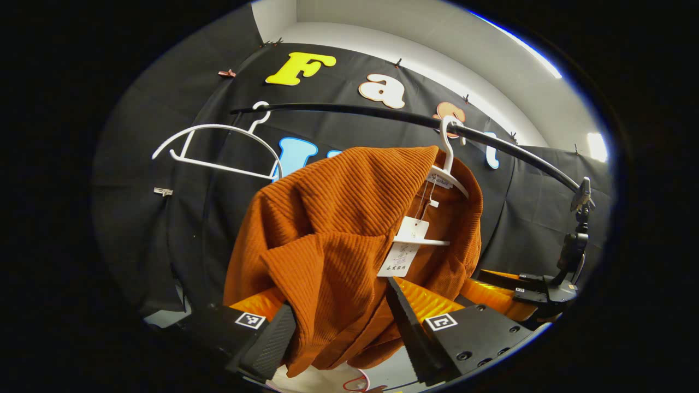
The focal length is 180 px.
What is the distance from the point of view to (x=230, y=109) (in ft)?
1.880

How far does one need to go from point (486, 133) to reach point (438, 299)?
106.2 cm

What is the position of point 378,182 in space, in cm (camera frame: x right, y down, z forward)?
(2.2, -1.5, 13.4)

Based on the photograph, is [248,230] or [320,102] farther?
[320,102]

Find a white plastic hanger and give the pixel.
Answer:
(448, 164)

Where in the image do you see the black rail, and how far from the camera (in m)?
(383, 114), 0.219 m

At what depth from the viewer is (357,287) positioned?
128 mm

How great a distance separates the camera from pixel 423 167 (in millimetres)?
142

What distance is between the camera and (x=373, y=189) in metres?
0.133

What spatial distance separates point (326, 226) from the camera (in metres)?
0.125

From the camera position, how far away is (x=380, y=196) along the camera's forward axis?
13.3 centimetres

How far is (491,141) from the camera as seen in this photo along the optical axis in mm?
159

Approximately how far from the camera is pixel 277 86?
604 millimetres

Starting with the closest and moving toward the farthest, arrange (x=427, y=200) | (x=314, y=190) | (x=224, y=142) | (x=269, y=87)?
(x=314, y=190), (x=427, y=200), (x=224, y=142), (x=269, y=87)

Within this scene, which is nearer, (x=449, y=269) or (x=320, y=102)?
(x=449, y=269)

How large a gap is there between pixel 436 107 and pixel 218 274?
5.001 feet

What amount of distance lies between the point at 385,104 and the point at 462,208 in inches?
27.46

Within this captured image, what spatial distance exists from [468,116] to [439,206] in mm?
953

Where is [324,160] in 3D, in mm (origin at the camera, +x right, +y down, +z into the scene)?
(-19, -34, 132)
